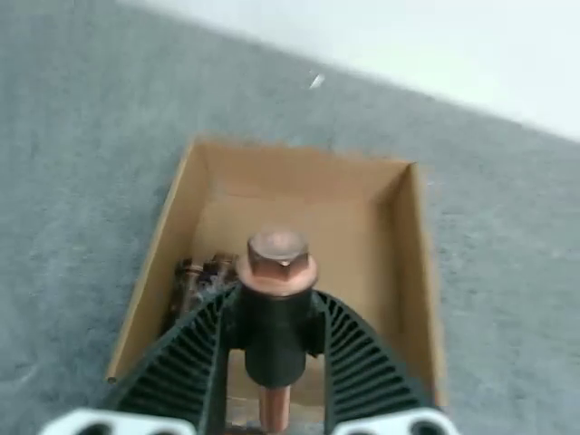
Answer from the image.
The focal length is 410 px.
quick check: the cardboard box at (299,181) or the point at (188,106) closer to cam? the cardboard box at (299,181)
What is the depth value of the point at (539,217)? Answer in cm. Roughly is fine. roughly 32 centimeters
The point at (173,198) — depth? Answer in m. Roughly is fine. roughly 0.24 meters
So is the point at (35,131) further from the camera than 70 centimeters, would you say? no
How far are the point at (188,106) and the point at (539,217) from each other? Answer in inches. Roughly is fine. roughly 12 inches
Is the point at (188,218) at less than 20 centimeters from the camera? no
